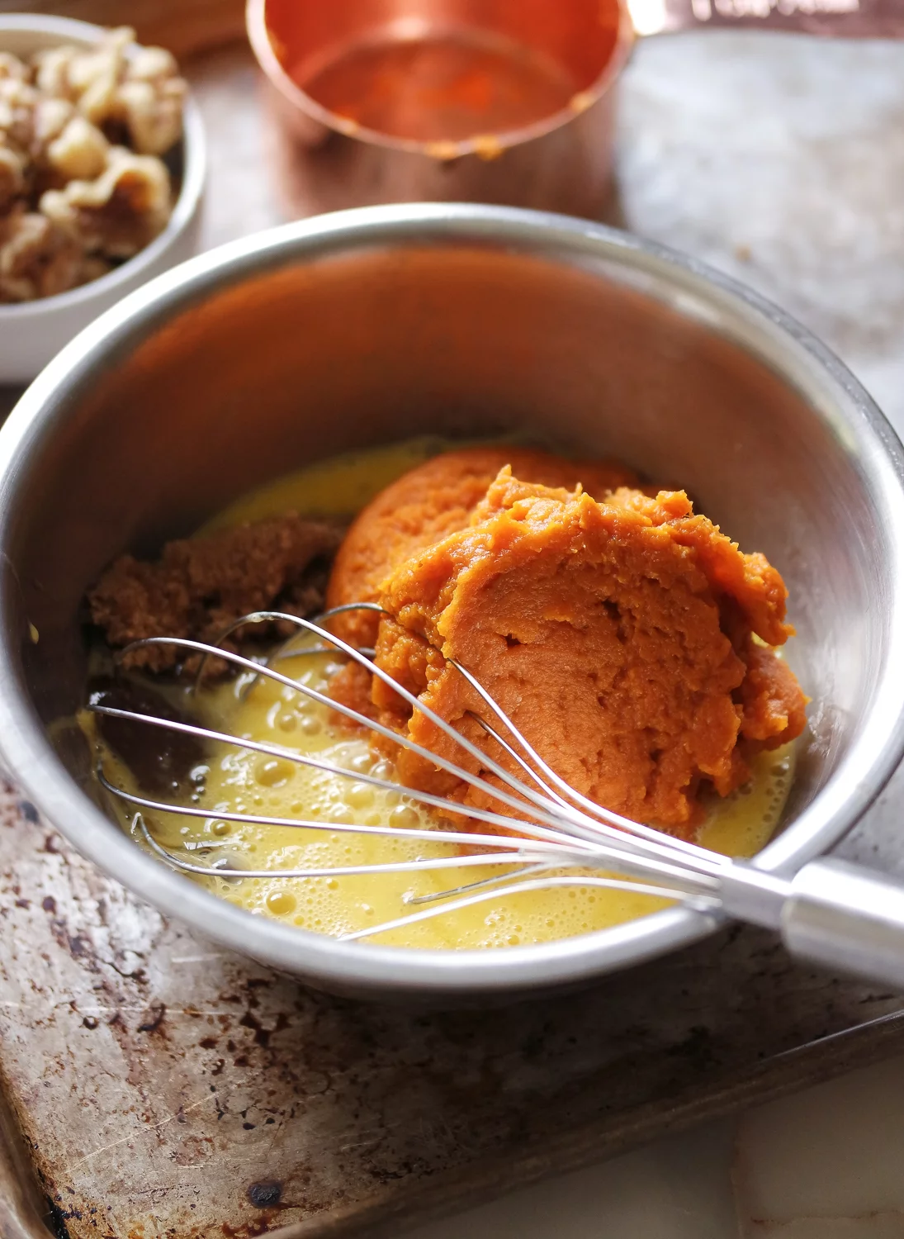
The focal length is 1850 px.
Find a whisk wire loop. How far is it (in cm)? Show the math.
Location: (530, 802)
Edge pixels: (94, 703), (718, 891)
Size in pixels = √((718 − 94)² + (891 − 703)²) = 652 px
Physical size ≈ 12.2 cm
Depth = focal length × physical size / size in pixels = 1850 × 12.2 / 652 = 34.6 cm
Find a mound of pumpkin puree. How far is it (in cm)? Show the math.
Location: (570, 632)
Edge pixels: (343, 547), (804, 721)
Size in pixels = √((804 − 343)² + (721 − 547)²) = 493 px
Physical size ≈ 10.0 cm
Depth = focal length × physical size / size in pixels = 1850 × 10.0 / 493 = 37.5 cm
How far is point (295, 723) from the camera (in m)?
0.405
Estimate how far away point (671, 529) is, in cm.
36.8
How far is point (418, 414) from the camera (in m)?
0.452
